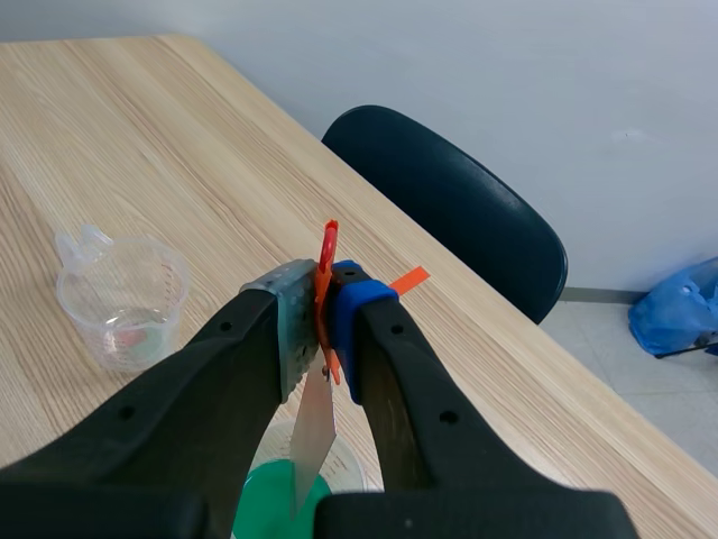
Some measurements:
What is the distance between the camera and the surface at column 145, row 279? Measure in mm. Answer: About 396 millimeters.
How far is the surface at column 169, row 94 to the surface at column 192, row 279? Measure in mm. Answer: About 367 millimeters.
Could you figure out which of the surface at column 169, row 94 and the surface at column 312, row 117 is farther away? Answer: The surface at column 312, row 117.
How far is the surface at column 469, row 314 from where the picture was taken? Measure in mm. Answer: About 531 millimeters.
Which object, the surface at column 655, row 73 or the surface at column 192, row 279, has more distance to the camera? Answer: The surface at column 655, row 73.
